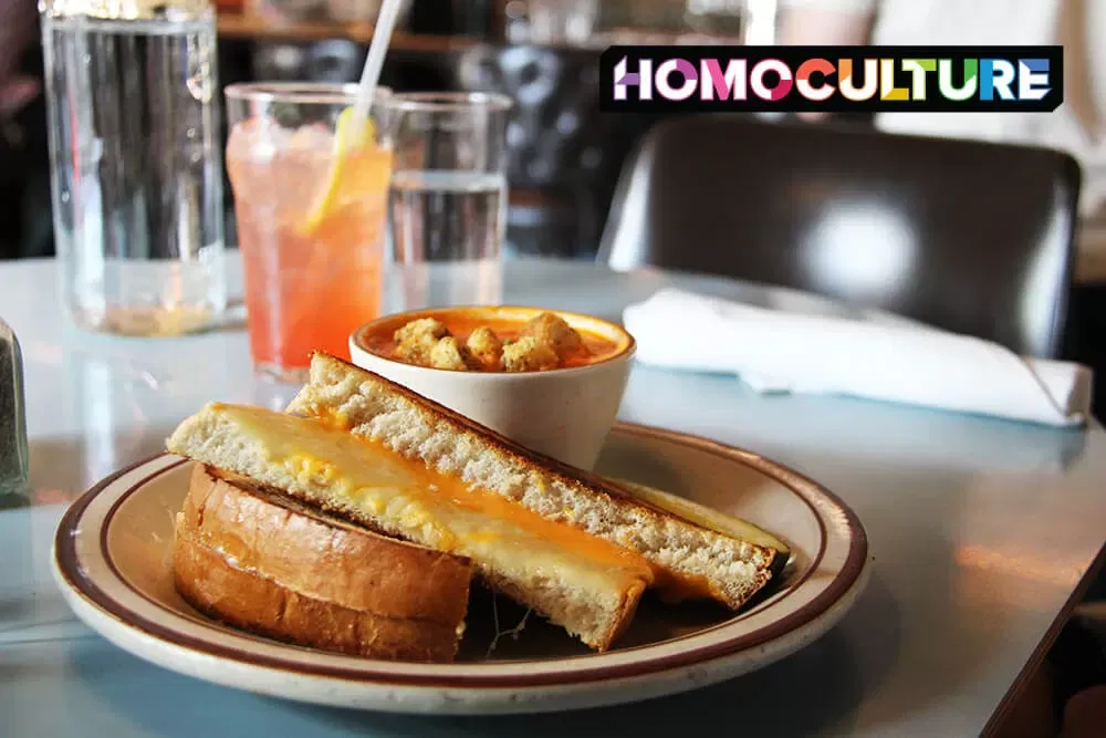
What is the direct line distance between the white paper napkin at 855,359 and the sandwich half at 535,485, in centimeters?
34cm.
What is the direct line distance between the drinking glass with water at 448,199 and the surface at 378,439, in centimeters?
43cm.
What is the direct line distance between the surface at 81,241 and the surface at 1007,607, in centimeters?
54cm.
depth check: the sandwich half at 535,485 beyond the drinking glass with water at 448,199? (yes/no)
No.
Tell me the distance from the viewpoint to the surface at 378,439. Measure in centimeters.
64cm.
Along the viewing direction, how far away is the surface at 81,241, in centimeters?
100cm.
